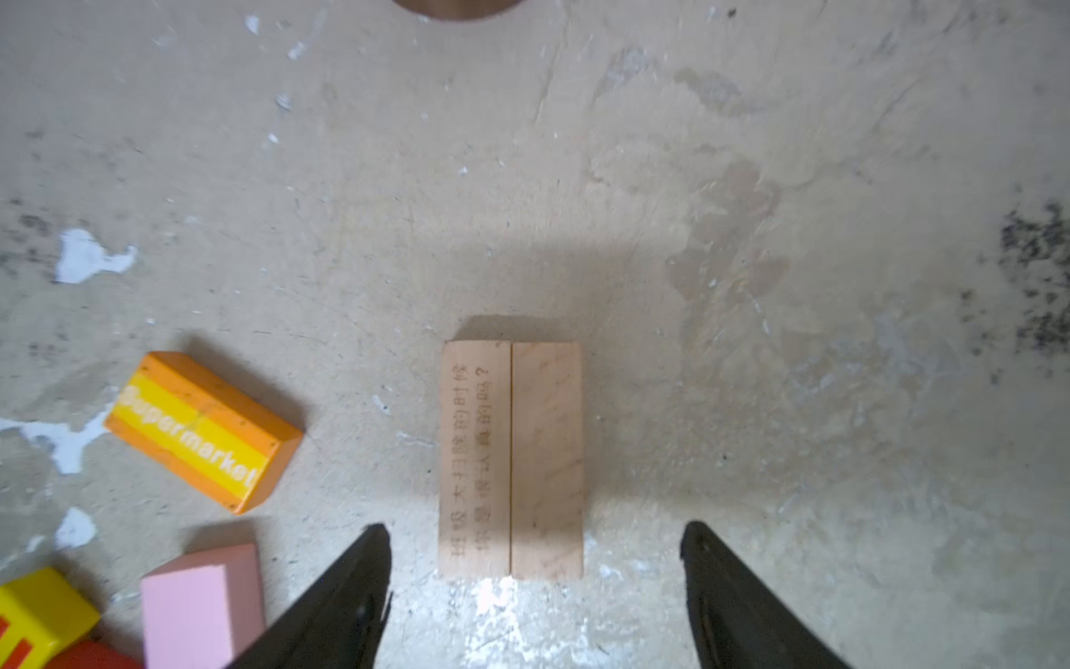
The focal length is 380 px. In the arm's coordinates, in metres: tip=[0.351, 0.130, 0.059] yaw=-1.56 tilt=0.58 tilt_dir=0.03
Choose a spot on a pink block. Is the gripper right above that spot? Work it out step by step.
Pink block: pixel (202, 597)
Where the gripper would land: (531, 502)
Gap right in the image ≈ -0.111 m
Gap up in the image ≈ -0.029 m
Image right, in the arm's axes = (cos(yaw), sin(yaw)) = (cos(-1.56), sin(-1.56)) = (0.011, -1.000)
Image up, in the arm's axes = (-sin(yaw), cos(yaw)) = (1.000, 0.011)
Move = gap right · image right + gap up · image up = -0.111 · (0.011, -1.000) + (-0.029) · (1.000, 0.011) = (-0.030, 0.111) m
New position = tip + move = (0.351, 0.130) + (-0.030, 0.111) = (0.321, 0.241) m
Distance to move = √((-0.030)² + 0.111²) = 0.115 m
Lined up (within 0.02 m)? 0.115 ≥ 0.02, so no
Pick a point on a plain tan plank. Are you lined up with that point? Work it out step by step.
Plain tan plank: pixel (548, 365)
Where the gripper would land: (531, 502)
Gap right in the image ≈ 0.005 m
Gap up in the image ≈ 0.043 m
Image right, in the arm's axes = (cos(yaw), sin(yaw)) = (cos(-1.56), sin(-1.56)) = (0.011, -1.000)
Image up, in the arm's axes = (-sin(yaw), cos(yaw)) = (1.000, 0.011)
Move = gap right · image right + gap up · image up = 0.005 · (0.011, -1.000) + 0.043 · (1.000, 0.011) = (0.043, -0.005) m
New position = tip + move = (0.351, 0.130) + (0.043, -0.005) = (0.394, 0.125) m
Distance to move = √(0.043² + (-0.005)²) = 0.043 m
Lined up (within 0.02 m)? 0.043 ≥ 0.02, so no
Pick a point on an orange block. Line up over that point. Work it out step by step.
Orange block: pixel (184, 416)
Where the gripper would land: (531, 502)
Gap right in the image ≈ -0.121 m
Gap up in the image ≈ 0.028 m
Image right, in the arm's axes = (cos(yaw), sin(yaw)) = (cos(-1.56), sin(-1.56)) = (0.011, -1.000)
Image up, in the arm's axes = (-sin(yaw), cos(yaw)) = (1.000, 0.011)
Move = gap right · image right + gap up · image up = -0.121 · (0.011, -1.000) + 0.028 · (1.000, 0.011) = (0.027, 0.121) m
New position = tip + move = (0.351, 0.130) + (0.027, 0.121) = (0.378, 0.251) m
Distance to move = √(0.027² + 0.121²) = 0.124 m
Lined up already (within 0.02 m)? 0.124 ≥ 0.02, so no
